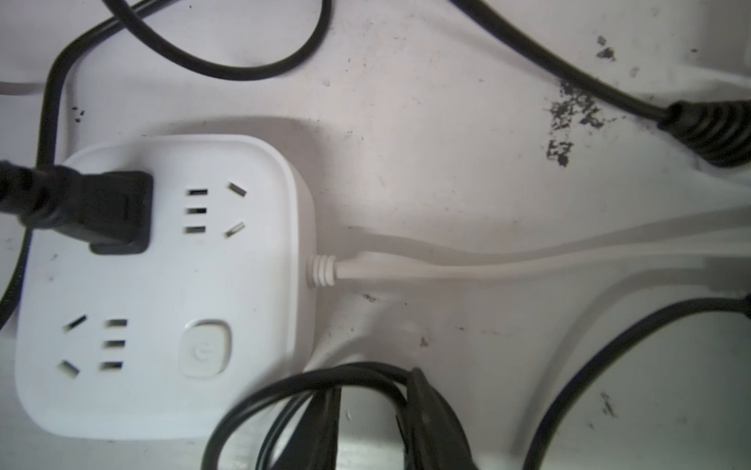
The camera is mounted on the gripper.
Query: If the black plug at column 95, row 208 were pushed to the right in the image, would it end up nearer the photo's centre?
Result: Yes
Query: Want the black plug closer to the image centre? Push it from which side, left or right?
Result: Left
